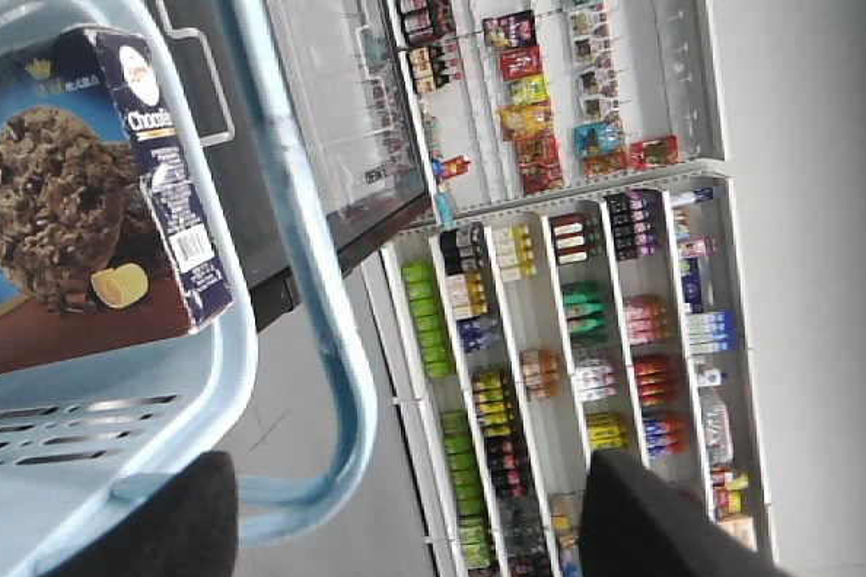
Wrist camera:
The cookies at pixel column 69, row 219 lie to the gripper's left.
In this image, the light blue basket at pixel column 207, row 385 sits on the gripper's left.
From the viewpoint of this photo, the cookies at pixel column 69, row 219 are 0.28 m away.
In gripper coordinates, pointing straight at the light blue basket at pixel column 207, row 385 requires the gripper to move down.
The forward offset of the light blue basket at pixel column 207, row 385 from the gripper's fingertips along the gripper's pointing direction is 0.19 m.
